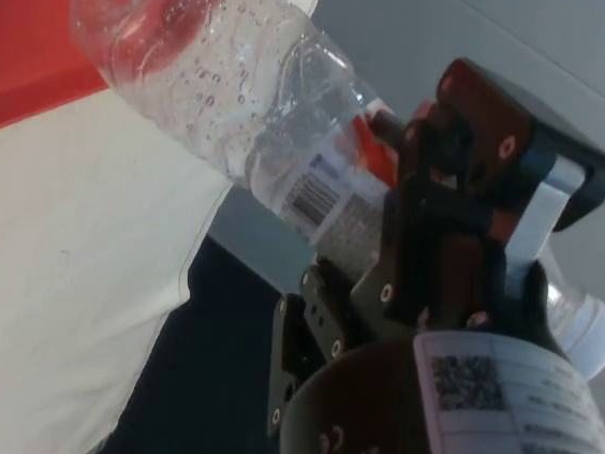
I'm checking: point [395, 77] further than 600 mm from the camera?
yep

I'm checking: point [24, 297] further than 1000 mm from the camera?
nope

I'm checking: point [408, 15] further than 770 mm from the camera?
yep

